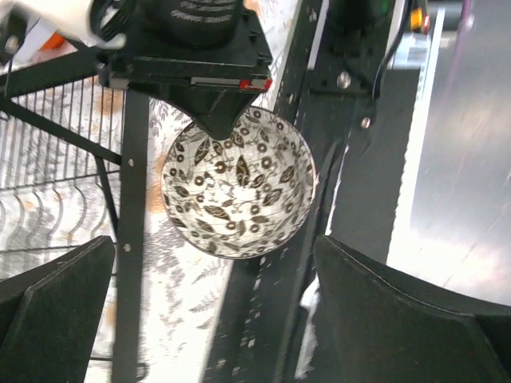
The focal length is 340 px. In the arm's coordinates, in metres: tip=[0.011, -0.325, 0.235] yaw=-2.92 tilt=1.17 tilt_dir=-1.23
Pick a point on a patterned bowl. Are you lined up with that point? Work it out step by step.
Patterned bowl: at (239, 179)
Going straight down, the gripper lands at: (280, 270)
Gap right in the picture: about -0.022 m
Gap up in the picture: about 0.075 m
Picture right, in the arm's axes = (cos(yaw), sin(yaw)) = (cos(-2.92), sin(-2.92)) = (-0.976, -0.220)
Picture up, in the arm's axes = (-sin(yaw), cos(yaw)) = (0.220, -0.976)
Move = gap right * picture right + gap up * picture up = -0.022 * (-0.976, -0.220) + 0.075 * (0.220, -0.976) = (0.038, -0.068) m
New position = tip + move = (0.011, -0.325) + (0.038, -0.068) = (0.049, -0.393) m
Distance to move = sqrt(0.038^2 + (-0.068)^2) = 0.078 m
Lined up (within 0.02 m)? 0.078 >= 0.02, so no
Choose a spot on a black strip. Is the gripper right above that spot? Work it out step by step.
Black strip: at (136, 132)
Going straight down, the gripper lands at: (280, 270)
Gap right in the picture: about -0.156 m
Gap up in the picture: about 0.160 m
Picture right, in the arm's axes = (cos(yaw), sin(yaw)) = (cos(-2.92), sin(-2.92)) = (-0.976, -0.220)
Picture up, in the arm's axes = (-sin(yaw), cos(yaw)) = (0.220, -0.976)
Move = gap right * picture right + gap up * picture up = -0.156 * (-0.976, -0.220) + 0.160 * (0.220, -0.976) = (0.187, -0.122) m
New position = tip + move = (0.011, -0.325) + (0.187, -0.122) = (0.198, -0.447) m
Distance to move = sqrt(0.187^2 + (-0.122)^2) = 0.223 m
Lined up (within 0.02 m)? 0.223 >= 0.02, so no
